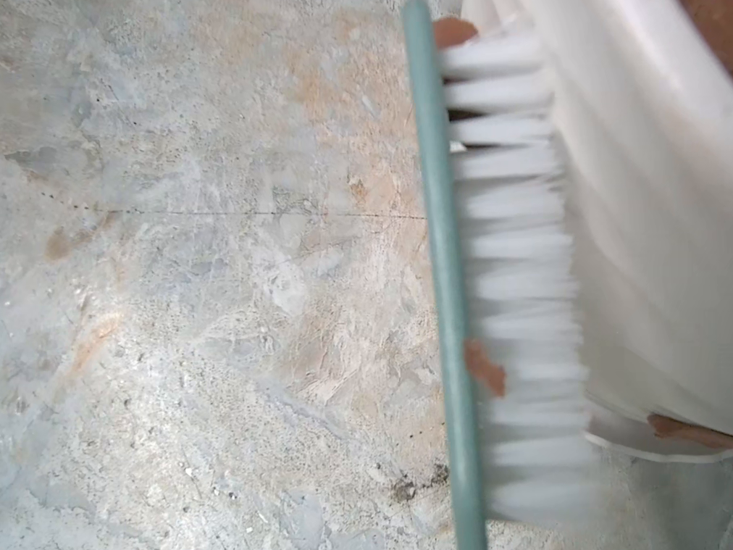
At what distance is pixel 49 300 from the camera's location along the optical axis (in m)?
0.222

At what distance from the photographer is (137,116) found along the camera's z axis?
0.739ft

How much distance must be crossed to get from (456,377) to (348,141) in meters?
0.165

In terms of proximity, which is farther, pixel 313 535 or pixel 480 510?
pixel 313 535

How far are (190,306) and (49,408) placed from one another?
2.47 inches

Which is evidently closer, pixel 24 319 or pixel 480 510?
pixel 480 510

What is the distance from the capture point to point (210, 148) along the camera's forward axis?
0.726ft

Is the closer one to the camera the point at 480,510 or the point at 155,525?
the point at 480,510

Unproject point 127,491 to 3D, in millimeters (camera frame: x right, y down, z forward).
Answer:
(-90, 80, 213)

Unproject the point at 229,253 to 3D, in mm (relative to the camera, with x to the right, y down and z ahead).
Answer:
(-53, -8, 217)

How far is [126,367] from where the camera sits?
0.217 metres

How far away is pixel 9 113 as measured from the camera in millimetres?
230

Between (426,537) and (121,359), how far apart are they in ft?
0.464

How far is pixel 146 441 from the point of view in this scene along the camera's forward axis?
0.214 m

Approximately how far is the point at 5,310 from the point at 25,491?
66 millimetres

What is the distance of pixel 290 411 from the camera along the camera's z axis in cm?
21.2

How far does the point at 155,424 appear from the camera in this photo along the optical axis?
21.4 centimetres

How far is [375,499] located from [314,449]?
0.032m

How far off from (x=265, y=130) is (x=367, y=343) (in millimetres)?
94

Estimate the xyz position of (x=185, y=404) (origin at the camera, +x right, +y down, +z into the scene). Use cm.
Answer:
(-6.9, 4.9, 21.4)

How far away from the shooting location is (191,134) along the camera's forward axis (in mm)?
223
